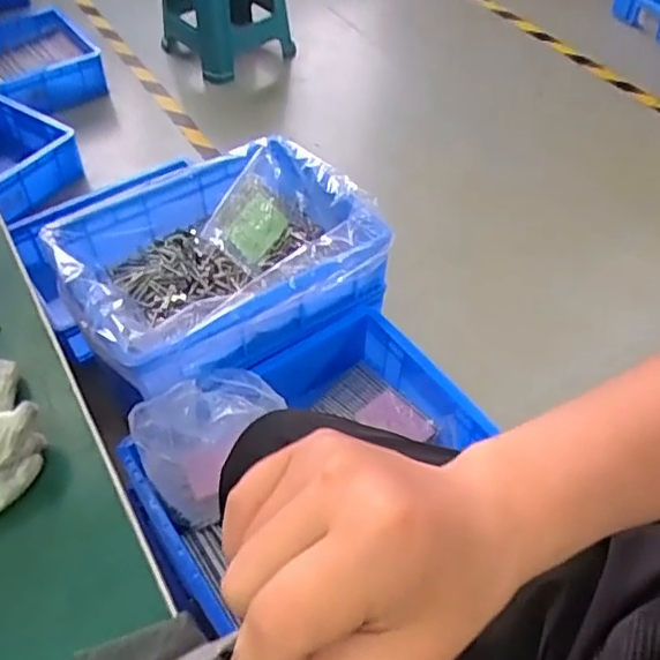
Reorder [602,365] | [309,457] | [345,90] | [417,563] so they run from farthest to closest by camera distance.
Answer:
[602,365], [345,90], [309,457], [417,563]

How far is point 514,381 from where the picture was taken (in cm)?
157.7

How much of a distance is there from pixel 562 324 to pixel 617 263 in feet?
0.574

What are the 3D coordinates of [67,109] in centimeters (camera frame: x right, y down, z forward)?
(-54.9, -46.2, 142.0)

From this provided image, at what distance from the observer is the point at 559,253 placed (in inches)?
56.63

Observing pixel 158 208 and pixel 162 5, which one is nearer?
pixel 158 208

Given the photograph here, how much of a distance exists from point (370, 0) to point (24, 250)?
85.3 centimetres

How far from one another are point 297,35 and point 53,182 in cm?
70.5

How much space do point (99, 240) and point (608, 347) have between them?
3.738 feet

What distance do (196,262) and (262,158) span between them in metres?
0.176

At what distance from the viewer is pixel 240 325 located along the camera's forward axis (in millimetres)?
835

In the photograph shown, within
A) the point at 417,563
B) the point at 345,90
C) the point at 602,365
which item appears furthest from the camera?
the point at 602,365

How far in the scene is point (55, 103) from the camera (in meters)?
1.407

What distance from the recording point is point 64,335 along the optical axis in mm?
1051

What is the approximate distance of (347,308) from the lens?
95.7 cm

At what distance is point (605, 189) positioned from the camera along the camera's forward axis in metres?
1.397

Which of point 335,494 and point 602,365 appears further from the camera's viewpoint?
point 602,365

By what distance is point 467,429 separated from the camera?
0.867m

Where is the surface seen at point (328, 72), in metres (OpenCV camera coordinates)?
(-0.004, -0.544, 1.432)

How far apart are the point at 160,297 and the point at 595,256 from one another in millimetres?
964

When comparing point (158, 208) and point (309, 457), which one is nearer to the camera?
point (309, 457)

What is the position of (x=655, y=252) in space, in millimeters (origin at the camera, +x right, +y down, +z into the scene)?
(691, -165, 1439)

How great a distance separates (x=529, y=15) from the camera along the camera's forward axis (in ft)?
5.546
